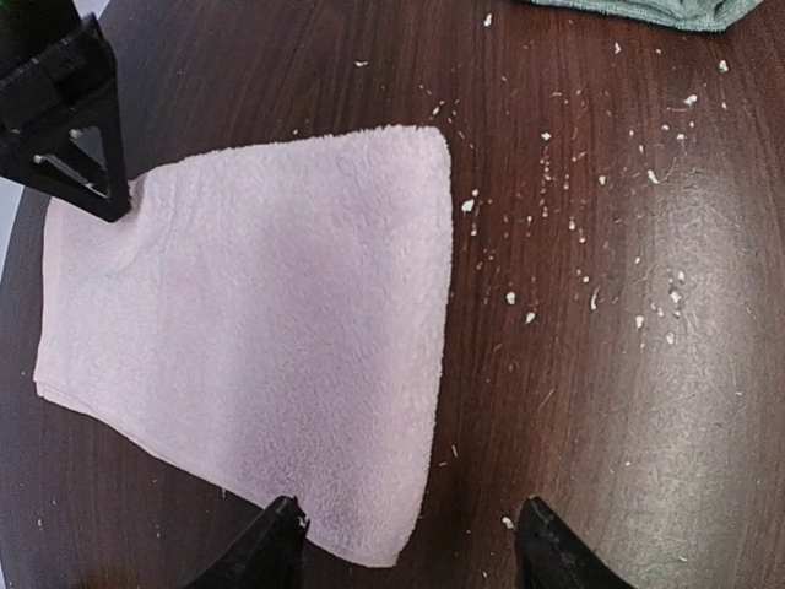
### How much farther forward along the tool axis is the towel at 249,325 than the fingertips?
0.091 metres along the approach axis.

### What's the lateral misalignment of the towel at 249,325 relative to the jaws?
It's 0.070 metres to the left.

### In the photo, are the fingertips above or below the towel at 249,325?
In the photo, the fingertips are below the towel at 249,325.

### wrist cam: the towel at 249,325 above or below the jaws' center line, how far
It's 0.008 metres up.

